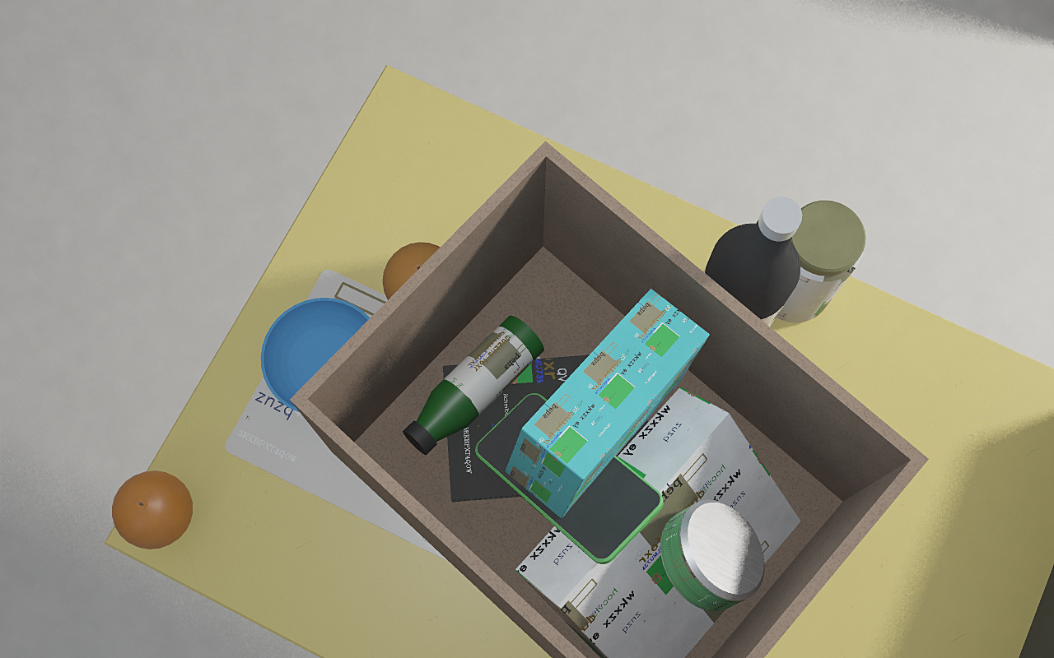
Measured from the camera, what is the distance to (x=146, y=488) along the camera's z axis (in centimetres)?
111.7

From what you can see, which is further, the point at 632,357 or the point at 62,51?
the point at 62,51

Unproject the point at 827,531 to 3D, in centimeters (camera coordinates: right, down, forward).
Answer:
(26.3, 17.7, 108.7)

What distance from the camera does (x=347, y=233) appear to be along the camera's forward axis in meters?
1.254

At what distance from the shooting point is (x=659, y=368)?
97.4 cm

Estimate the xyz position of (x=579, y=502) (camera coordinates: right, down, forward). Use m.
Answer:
(0.042, 0.141, 1.009)

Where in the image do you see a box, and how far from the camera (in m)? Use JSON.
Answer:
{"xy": [636, 580], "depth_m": 1.024}

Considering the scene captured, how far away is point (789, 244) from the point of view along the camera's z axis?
1012 mm

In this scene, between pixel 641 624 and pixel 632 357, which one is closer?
pixel 632 357

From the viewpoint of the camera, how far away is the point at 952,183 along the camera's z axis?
1.958m

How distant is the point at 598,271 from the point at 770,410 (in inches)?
8.11

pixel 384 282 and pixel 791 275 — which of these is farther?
pixel 384 282

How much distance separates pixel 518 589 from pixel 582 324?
0.863 feet

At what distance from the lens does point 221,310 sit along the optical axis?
1899 mm

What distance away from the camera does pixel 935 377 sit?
121.2cm

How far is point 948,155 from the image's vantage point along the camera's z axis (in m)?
1.972

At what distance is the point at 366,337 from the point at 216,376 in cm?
28.4

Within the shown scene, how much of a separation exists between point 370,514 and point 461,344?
18.6 centimetres
